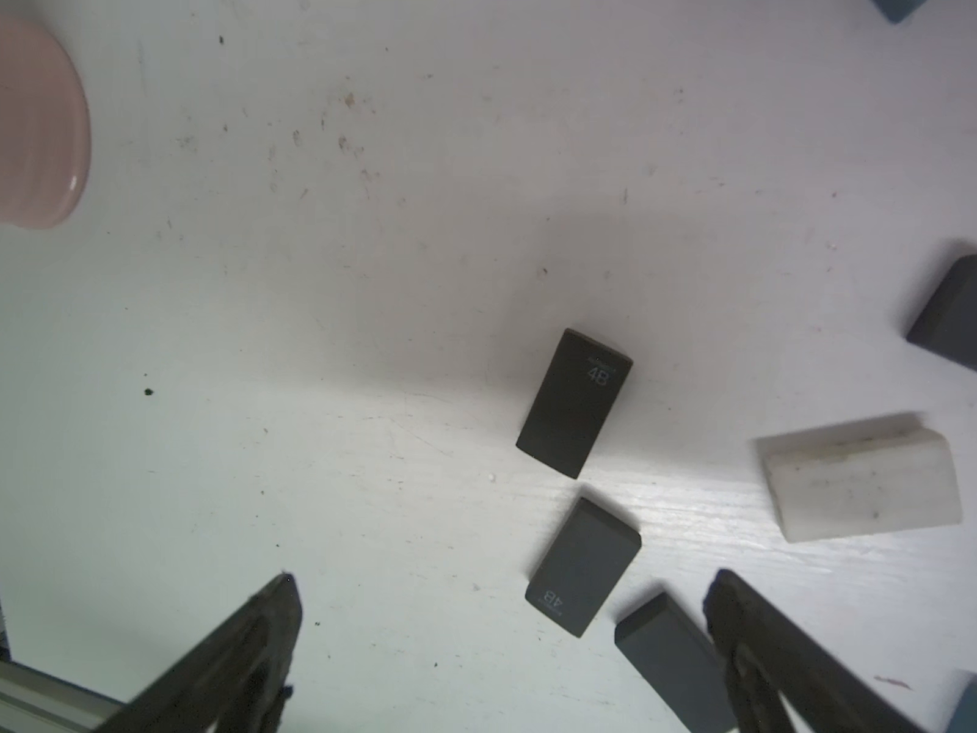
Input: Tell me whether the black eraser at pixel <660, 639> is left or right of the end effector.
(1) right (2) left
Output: (1)
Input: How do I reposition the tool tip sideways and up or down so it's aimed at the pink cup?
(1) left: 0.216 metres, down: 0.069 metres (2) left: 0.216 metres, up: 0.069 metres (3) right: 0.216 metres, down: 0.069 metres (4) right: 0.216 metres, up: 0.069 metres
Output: (2)
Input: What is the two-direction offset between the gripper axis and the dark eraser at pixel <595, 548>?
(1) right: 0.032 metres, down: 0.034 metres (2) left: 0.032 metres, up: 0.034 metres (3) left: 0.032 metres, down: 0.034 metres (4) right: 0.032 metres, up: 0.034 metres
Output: (1)
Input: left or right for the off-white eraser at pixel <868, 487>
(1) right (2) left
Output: (1)
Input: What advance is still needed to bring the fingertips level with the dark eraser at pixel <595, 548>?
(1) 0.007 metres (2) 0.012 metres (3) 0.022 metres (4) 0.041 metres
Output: (4)
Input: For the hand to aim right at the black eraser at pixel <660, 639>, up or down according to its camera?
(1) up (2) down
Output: (2)
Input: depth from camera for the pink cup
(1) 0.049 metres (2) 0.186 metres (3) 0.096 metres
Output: (2)
